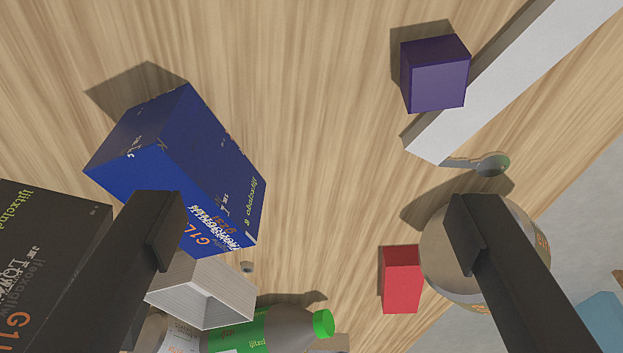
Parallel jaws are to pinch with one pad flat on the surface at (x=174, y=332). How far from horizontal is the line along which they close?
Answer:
11°
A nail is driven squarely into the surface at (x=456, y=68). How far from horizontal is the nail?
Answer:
90°
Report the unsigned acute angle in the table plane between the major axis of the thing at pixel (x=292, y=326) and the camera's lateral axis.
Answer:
30°
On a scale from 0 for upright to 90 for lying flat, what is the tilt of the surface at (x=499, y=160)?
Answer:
89°
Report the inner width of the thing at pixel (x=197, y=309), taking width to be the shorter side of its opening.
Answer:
68 mm
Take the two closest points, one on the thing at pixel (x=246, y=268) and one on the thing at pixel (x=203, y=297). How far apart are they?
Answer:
12 mm
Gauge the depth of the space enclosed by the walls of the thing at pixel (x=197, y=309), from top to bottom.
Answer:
37 mm
